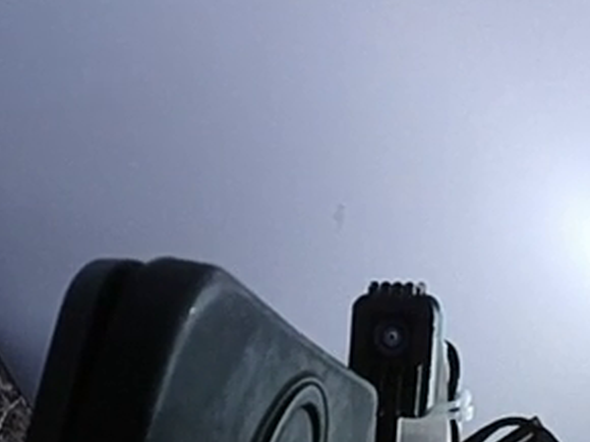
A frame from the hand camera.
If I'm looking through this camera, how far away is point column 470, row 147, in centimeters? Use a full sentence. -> The depth of point column 470, row 147 is 76.6cm.
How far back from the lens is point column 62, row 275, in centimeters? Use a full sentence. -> The distance from the camera to point column 62, row 275 comes out to 76.6cm.
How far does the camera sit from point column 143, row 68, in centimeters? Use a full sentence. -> The distance from the camera to point column 143, row 68 comes out to 75.0cm.
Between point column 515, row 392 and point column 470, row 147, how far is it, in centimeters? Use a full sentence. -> From point column 470, row 147 to point column 515, row 392 it is 28.8cm.
